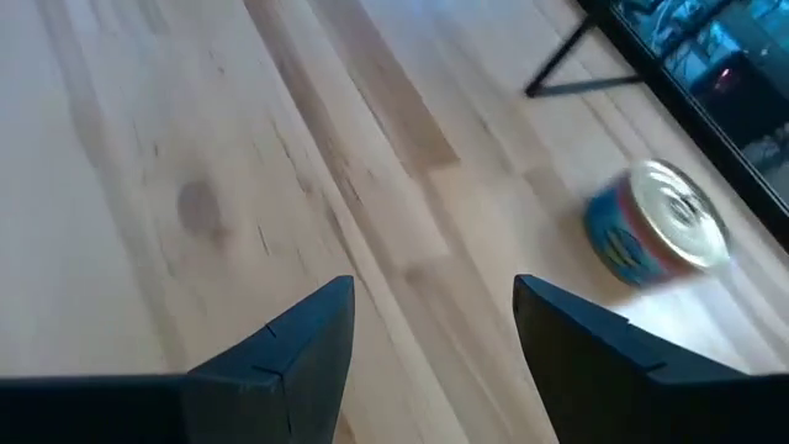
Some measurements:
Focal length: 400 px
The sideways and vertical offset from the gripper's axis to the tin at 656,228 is 13.8 cm right and 3.0 cm down.
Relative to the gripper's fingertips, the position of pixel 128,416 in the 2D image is lower.
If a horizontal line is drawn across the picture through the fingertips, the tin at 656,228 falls above it.
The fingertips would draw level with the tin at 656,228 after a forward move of 12.2 cm.
